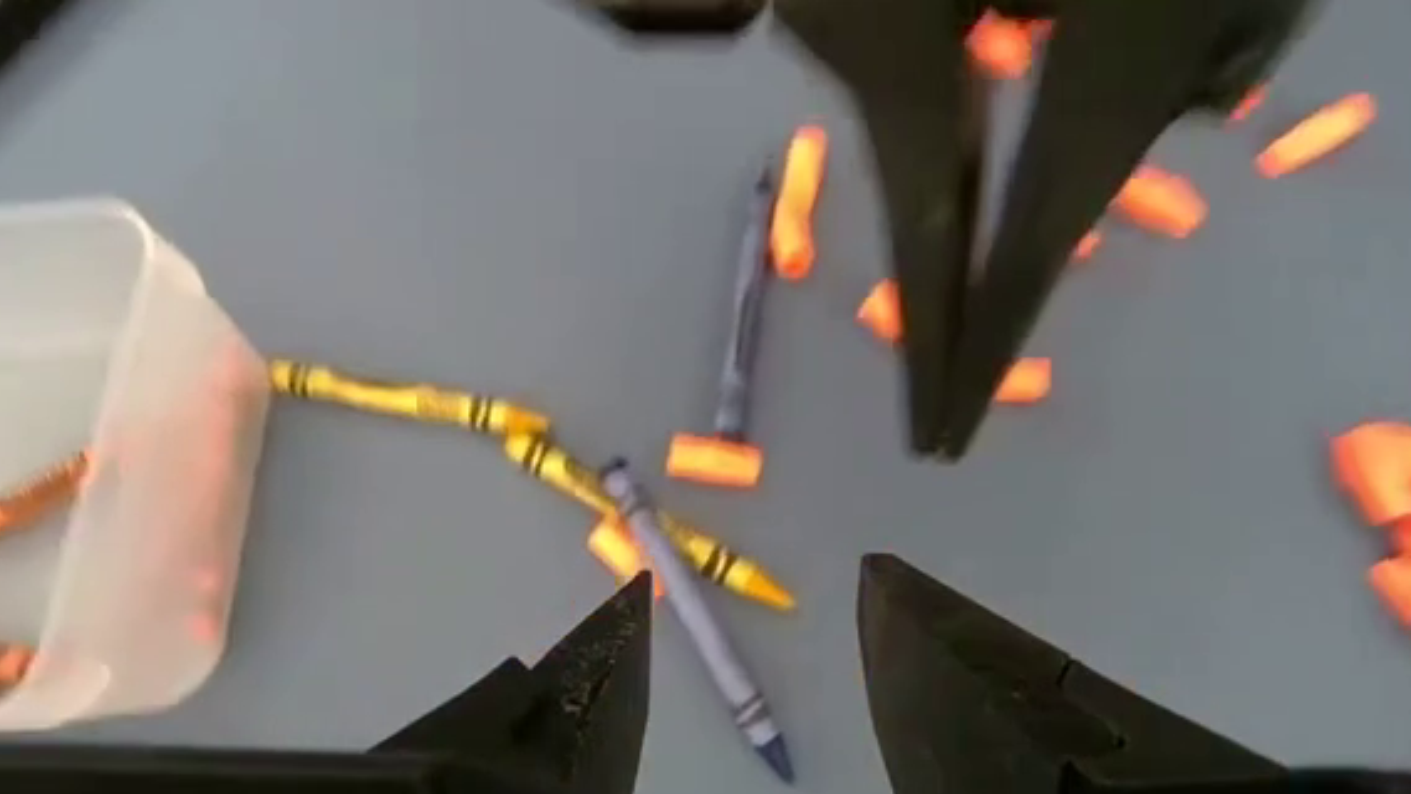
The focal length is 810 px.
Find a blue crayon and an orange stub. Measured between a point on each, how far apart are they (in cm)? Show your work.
Blue crayon: at (750, 710), depth ≈ 20.6 cm
Orange stub: at (1335, 125), depth ≈ 23.5 cm
Gap across the image ≈ 24.0 cm
Depth gap = 23.5 − 20.6 = 2.9 cm
Straight-line distance = √(gap across the image² + depth gap²) = √(24.0² + 2.9²) = 24.2 cm
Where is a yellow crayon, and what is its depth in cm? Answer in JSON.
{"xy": [420, 400], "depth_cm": 23.9}
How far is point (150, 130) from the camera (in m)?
0.296
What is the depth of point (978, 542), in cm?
21.5
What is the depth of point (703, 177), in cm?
26.2
